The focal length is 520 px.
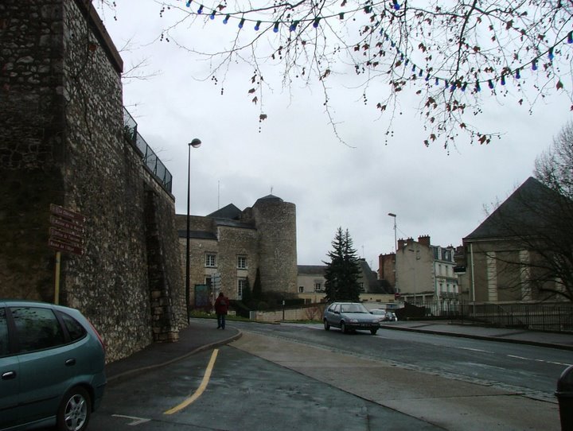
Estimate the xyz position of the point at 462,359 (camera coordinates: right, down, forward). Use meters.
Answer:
(5.04, 4.13, 14.95)

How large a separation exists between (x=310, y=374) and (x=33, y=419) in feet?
23.8

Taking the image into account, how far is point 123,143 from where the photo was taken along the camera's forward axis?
1515cm

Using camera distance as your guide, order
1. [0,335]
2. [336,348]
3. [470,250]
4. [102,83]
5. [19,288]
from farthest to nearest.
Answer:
1. [470,250]
2. [336,348]
3. [102,83]
4. [19,288]
5. [0,335]

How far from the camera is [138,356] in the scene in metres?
13.1

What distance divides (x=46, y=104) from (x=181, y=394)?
5940 millimetres

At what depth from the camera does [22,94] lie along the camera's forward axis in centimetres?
995

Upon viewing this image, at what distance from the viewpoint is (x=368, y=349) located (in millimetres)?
17531

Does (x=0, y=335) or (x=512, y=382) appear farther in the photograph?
(x=512, y=382)

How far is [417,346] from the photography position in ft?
61.1

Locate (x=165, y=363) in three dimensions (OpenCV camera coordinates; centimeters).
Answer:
(-280, 342, 1213)

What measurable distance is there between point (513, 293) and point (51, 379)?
134 feet

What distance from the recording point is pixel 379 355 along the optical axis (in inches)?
632

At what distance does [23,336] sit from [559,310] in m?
31.9

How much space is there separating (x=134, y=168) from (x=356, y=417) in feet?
38.3

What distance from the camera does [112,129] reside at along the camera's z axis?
13938mm

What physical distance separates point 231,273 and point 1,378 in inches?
2474

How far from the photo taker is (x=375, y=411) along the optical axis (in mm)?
7879

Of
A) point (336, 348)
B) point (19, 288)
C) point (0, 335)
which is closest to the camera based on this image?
point (0, 335)

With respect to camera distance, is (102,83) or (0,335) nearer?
(0,335)

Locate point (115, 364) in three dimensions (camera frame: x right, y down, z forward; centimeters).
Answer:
(-378, 330, 1157)

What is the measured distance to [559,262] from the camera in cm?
2764

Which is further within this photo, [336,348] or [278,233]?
[278,233]
